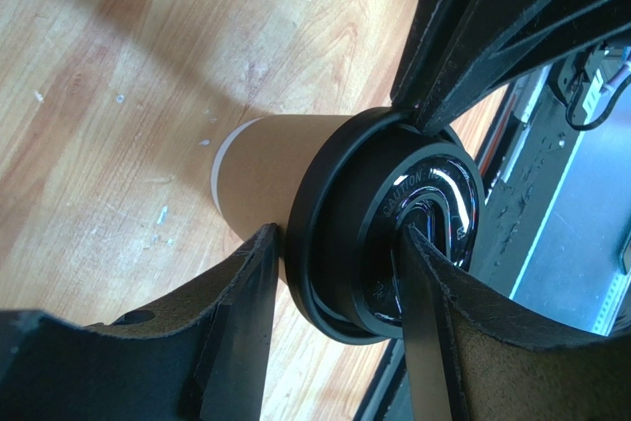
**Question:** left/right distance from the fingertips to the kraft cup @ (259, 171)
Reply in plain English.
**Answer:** Maybe 3.0 cm to the left.

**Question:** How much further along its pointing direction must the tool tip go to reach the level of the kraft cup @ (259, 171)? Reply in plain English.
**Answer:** That'd be 2.6 cm.

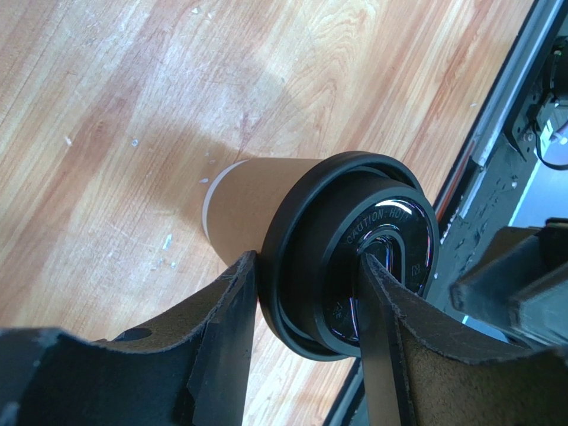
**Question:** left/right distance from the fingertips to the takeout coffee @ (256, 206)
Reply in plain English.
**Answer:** Maybe 2.0 cm to the left.

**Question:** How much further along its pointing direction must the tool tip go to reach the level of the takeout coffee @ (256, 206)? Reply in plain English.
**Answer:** That'd be 2.0 cm.

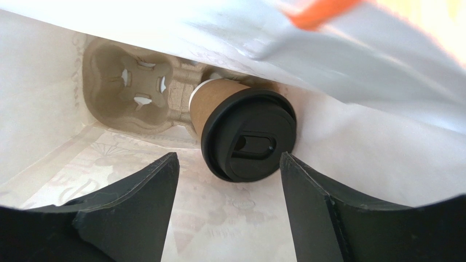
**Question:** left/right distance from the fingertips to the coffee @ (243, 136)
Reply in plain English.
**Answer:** Maybe 1.1 cm to the right.

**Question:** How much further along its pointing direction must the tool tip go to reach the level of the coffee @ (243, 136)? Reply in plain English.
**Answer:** That'd be 3.3 cm.

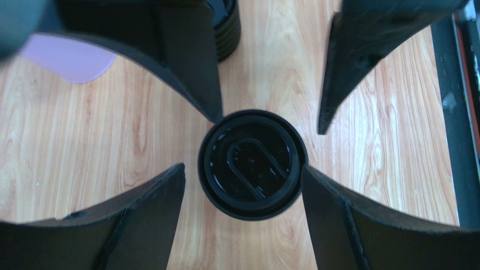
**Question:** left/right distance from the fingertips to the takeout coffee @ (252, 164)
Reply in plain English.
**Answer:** Maybe 0.7 cm to the right.

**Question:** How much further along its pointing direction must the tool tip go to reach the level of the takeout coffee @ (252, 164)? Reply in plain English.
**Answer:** That'd be 2.0 cm.

